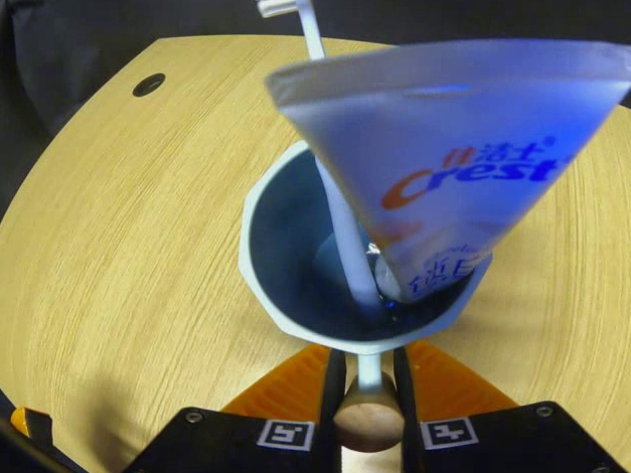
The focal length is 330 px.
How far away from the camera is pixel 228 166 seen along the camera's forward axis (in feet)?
1.12

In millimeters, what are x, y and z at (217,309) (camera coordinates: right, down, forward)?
(-90, 77, 281)

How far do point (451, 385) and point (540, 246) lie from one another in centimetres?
22.4

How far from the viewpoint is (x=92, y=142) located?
0.41 meters

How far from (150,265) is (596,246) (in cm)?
45.1

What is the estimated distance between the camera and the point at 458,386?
0.282 ft

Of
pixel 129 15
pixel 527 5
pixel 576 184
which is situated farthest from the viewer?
pixel 129 15

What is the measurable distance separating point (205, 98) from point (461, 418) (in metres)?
0.47

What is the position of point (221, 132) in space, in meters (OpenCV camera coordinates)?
(-0.118, -0.140, 0.366)

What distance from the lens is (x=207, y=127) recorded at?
0.37m

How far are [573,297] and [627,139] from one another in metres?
0.27

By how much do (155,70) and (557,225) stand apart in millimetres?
643

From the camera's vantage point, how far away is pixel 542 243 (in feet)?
0.79

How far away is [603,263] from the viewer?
219mm

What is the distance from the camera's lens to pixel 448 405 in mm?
77

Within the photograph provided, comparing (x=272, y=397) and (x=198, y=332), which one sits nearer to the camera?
(x=272, y=397)

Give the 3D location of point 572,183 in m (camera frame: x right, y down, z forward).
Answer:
(0.263, -0.054, 0.252)

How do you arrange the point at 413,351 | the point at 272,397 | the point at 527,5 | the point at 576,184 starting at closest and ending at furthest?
1. the point at 272,397
2. the point at 413,351
3. the point at 527,5
4. the point at 576,184

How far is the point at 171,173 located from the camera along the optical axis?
1.158ft

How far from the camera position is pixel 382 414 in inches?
3.10

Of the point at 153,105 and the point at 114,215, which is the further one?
the point at 153,105

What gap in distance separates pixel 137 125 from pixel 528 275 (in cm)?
53.1
